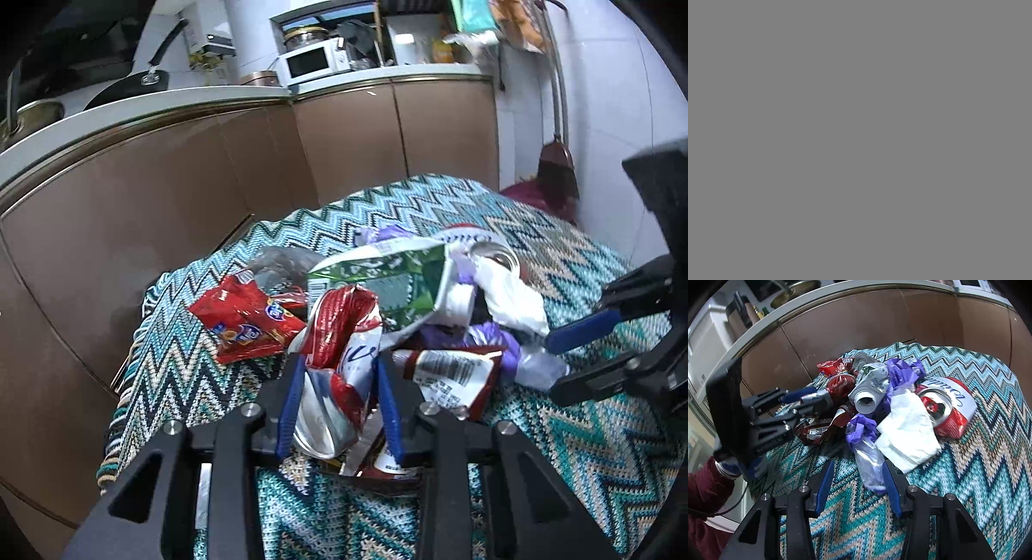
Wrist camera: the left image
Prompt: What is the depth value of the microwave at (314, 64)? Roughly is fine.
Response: 117 centimeters

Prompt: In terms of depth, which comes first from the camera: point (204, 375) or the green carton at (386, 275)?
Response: The green carton at (386, 275)

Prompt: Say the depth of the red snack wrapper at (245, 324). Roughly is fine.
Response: 17 centimeters

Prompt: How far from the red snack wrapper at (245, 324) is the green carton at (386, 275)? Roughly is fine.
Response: 10 centimeters

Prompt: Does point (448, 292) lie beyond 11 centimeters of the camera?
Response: Yes

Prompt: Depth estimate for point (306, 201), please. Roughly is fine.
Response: 111 centimeters

